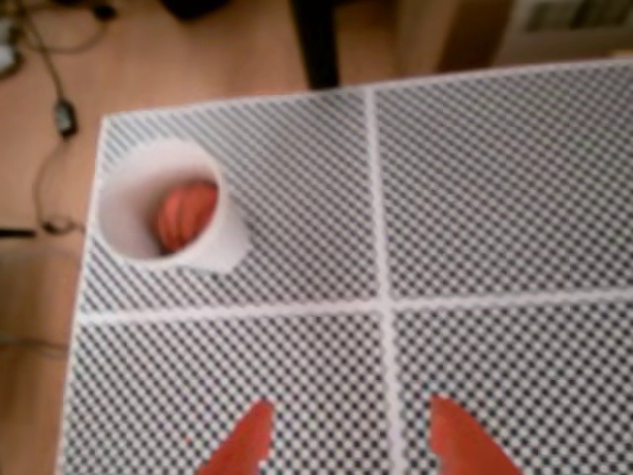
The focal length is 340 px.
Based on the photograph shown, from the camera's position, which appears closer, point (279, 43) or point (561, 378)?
point (561, 378)

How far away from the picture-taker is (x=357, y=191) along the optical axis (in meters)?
0.309

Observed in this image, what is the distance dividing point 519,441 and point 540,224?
16.9 centimetres

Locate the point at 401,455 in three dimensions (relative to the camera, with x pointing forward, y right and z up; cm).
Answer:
(26.1, 6.5, -16.1)

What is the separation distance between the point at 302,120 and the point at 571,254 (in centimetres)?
26.0

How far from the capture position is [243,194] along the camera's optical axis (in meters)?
0.324

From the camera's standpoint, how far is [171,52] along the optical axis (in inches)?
37.48

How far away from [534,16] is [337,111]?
0.292 metres

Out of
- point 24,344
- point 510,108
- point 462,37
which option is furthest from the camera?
point 24,344

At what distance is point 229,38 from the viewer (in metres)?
0.936

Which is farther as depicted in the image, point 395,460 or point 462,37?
point 462,37

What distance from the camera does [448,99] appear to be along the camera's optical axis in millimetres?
318

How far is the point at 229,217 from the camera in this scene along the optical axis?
0.243m

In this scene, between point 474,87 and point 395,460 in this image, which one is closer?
point 395,460

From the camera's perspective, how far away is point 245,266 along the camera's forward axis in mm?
306

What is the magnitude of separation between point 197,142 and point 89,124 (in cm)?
82.6

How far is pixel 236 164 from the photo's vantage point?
0.331 metres

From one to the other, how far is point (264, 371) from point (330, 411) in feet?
0.201

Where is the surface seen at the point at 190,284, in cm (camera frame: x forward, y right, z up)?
(30.8, -11.1, -3.7)

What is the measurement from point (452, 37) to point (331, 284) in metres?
0.367

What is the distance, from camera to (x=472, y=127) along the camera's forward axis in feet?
1.015

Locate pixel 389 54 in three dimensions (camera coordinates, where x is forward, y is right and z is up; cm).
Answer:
(86.2, 18.6, 47.2)

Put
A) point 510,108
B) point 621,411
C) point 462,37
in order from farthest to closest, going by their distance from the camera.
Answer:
1. point 462,37
2. point 510,108
3. point 621,411
